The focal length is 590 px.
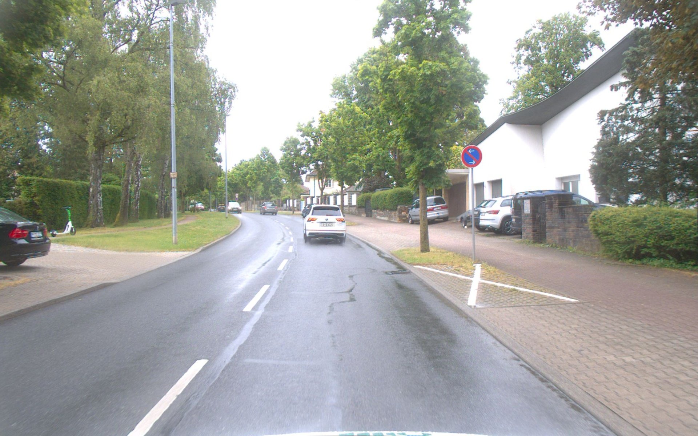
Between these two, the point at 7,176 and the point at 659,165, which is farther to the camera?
the point at 7,176

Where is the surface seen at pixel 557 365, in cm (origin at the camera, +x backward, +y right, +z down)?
(-571, 197, 140)

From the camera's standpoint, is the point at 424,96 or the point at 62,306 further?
the point at 424,96

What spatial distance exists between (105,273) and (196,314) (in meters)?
5.46

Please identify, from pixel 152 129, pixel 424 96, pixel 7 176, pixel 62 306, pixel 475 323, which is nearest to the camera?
pixel 475 323

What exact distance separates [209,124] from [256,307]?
27162 mm

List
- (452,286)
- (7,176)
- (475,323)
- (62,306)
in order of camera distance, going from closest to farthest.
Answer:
(475,323) → (62,306) → (452,286) → (7,176)

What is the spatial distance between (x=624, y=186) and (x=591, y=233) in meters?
1.66

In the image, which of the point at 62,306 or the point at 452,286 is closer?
the point at 62,306

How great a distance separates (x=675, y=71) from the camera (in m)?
12.0

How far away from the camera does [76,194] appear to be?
113ft

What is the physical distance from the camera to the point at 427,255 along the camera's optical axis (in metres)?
17.0

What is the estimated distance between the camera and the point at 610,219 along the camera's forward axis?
15255 mm

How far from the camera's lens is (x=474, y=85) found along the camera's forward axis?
1719cm

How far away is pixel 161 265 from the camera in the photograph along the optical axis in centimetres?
1522

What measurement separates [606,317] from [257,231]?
26.1m

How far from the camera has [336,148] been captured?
43741 millimetres

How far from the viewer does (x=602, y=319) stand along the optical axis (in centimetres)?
781

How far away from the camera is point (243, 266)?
598 inches

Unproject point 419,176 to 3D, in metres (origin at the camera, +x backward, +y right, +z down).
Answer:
(-19.22, 2.13, -1.19)

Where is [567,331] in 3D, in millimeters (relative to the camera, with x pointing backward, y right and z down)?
(-7196, 2610, 1368)

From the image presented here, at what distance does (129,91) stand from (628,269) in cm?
2029

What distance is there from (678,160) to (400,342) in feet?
40.6
